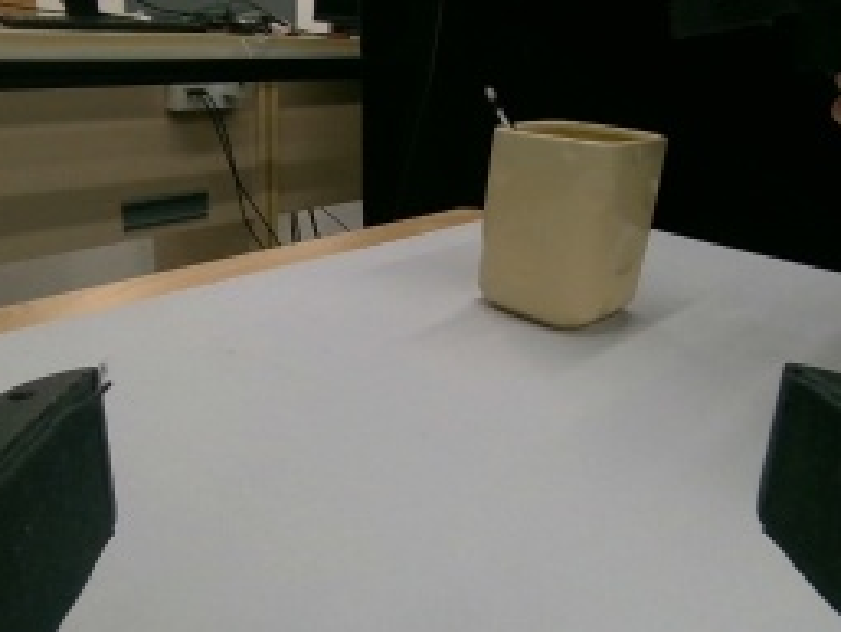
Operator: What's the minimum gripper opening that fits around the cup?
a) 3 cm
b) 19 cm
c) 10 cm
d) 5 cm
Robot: c
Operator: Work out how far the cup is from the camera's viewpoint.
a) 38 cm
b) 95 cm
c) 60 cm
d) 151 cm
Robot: a
